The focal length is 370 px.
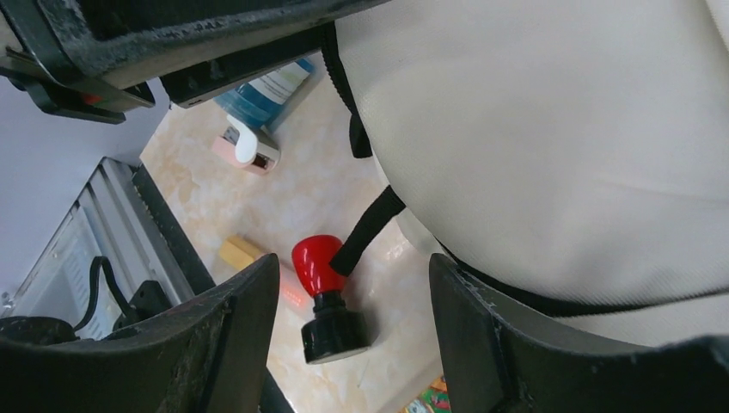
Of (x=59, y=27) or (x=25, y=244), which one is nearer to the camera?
(x=59, y=27)

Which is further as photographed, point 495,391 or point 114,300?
point 114,300

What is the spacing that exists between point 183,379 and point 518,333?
0.064 metres

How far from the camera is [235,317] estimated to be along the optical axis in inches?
3.71

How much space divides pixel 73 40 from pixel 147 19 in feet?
0.050

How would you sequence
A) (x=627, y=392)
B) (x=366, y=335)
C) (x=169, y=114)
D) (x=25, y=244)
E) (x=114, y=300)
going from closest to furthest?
(x=627, y=392) → (x=366, y=335) → (x=114, y=300) → (x=169, y=114) → (x=25, y=244)

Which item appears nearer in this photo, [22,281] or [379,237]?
[379,237]

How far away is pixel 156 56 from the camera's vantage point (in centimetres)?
7.3

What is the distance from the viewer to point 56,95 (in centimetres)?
8.1

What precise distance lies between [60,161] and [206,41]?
490mm

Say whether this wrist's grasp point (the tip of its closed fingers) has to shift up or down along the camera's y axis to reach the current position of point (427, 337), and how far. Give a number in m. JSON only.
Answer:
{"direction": "down", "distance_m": 0.056}

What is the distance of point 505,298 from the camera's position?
0.321 feet

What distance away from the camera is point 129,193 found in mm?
433

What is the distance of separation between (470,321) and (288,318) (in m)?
0.201

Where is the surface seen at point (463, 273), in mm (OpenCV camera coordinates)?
(32, 21, 120)

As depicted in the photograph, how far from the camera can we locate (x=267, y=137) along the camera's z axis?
31.9 cm

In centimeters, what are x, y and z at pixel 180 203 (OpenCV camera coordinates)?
(-18.5, -0.6, 37.1)

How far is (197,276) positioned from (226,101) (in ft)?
0.534

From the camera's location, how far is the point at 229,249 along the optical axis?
298 mm

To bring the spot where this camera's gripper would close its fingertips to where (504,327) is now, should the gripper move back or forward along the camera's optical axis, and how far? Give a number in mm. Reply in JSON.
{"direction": "back", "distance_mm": 72}

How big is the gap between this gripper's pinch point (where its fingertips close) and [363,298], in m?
0.105

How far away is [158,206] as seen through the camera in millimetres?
402

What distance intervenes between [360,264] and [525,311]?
0.169 m

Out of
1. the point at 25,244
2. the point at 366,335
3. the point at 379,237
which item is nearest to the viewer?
the point at 366,335

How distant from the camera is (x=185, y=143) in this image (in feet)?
1.282

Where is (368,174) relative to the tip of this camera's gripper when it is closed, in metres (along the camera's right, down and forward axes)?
(0.007, -0.045, 0.117)

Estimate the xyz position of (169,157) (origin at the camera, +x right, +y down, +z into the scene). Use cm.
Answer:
(-21.0, -5.5, 39.8)
